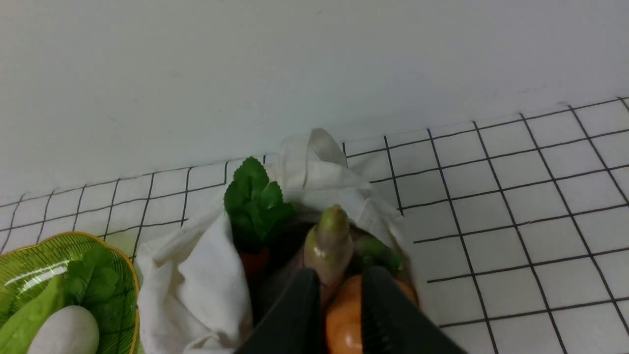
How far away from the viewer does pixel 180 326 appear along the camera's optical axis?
0.850ft

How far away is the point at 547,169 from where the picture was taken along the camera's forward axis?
41.8 cm

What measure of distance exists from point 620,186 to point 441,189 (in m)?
0.154

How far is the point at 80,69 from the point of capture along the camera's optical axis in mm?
388

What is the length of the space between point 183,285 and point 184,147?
0.239 metres

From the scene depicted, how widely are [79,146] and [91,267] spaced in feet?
0.459

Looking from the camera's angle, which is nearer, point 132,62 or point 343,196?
point 343,196

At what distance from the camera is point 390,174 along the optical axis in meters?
0.446

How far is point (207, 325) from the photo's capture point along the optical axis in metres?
0.257

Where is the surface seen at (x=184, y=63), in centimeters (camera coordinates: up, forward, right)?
(10.2, 38.8, -11.3)

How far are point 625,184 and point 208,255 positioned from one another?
1.200ft

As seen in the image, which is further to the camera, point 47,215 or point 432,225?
point 47,215

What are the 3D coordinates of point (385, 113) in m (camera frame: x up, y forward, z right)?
(0.069, 0.450, 0.071)

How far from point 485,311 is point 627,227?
143mm

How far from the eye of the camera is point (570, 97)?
0.448m

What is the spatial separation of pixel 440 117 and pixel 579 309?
214mm

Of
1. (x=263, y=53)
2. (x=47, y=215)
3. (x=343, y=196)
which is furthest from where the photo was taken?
(x=47, y=215)

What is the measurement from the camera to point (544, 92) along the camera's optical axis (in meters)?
0.439

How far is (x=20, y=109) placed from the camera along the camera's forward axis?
42.7 cm

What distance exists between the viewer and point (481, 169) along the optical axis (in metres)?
0.431

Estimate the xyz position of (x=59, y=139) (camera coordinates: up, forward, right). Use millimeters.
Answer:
(43, 464, -265)

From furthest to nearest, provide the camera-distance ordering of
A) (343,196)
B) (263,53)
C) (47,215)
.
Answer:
(47,215), (263,53), (343,196)
